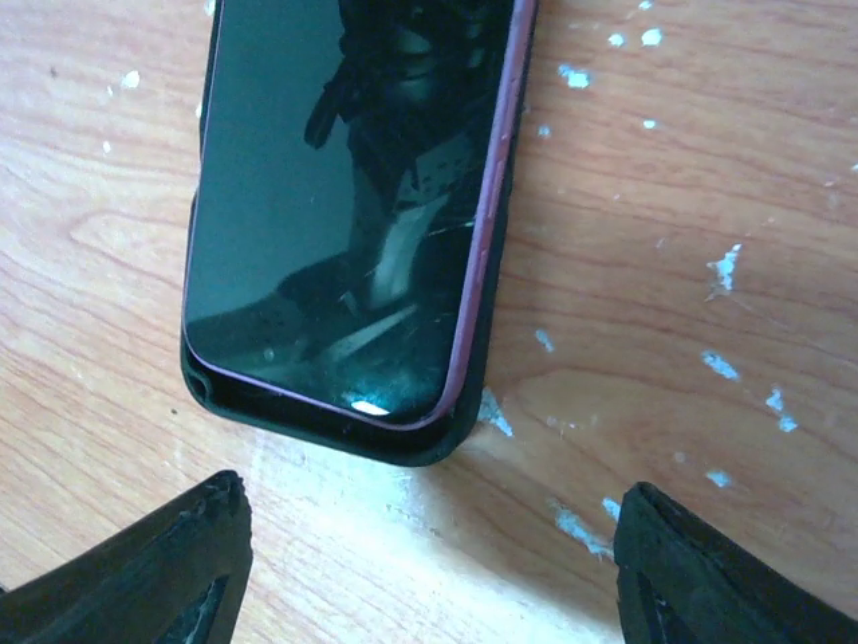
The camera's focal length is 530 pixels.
**Question:** Which way should I slide the picture under the crop box to centre the white fleck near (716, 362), left or right?
**Answer:** left

**Question:** Sliding the white fleck straight sideways out of the frame, which way is the longer trip, left or right?
**Answer:** left

